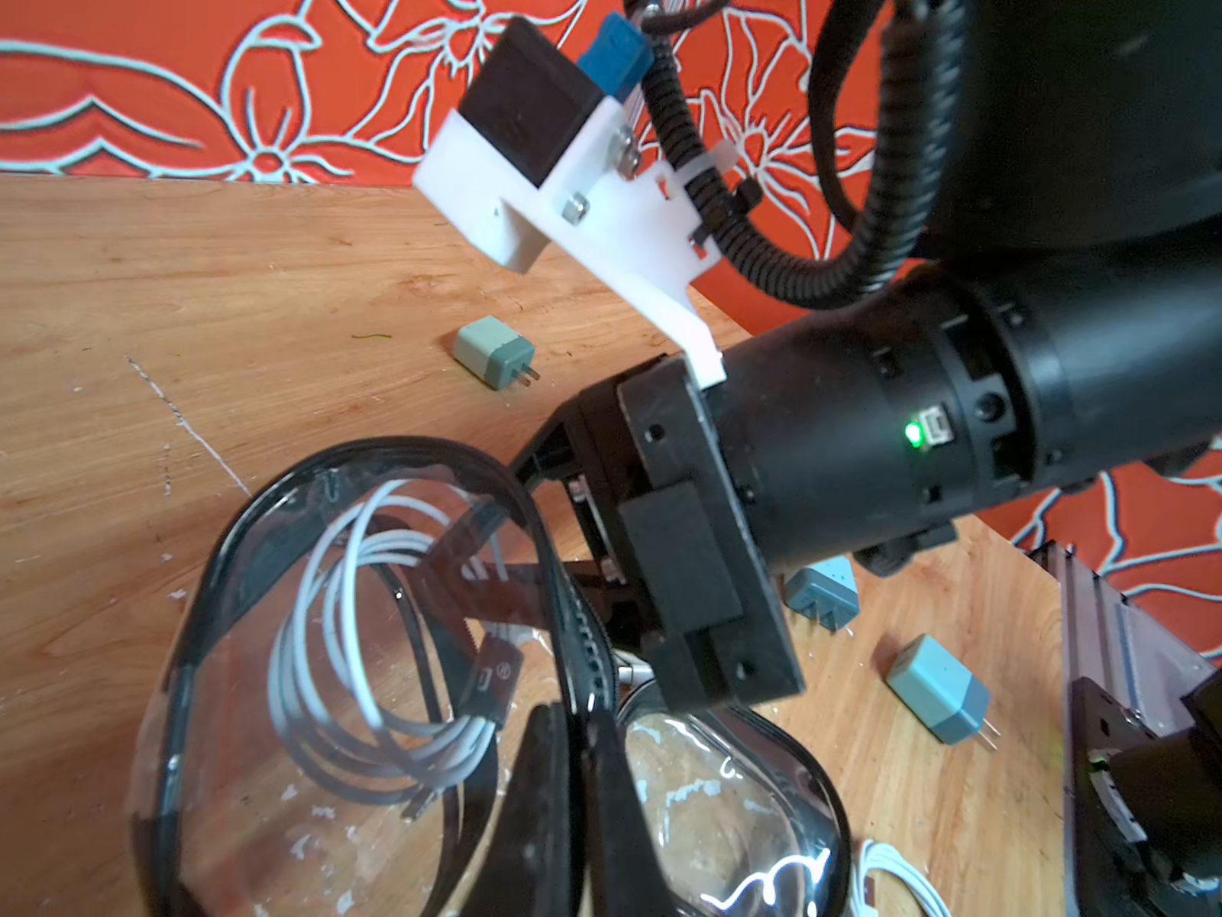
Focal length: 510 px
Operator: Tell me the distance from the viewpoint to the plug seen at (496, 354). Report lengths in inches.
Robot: approx. 14.3 inches
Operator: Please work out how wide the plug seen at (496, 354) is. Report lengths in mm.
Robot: approx. 41 millimeters
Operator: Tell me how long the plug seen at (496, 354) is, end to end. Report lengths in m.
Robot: approx. 0.060 meters
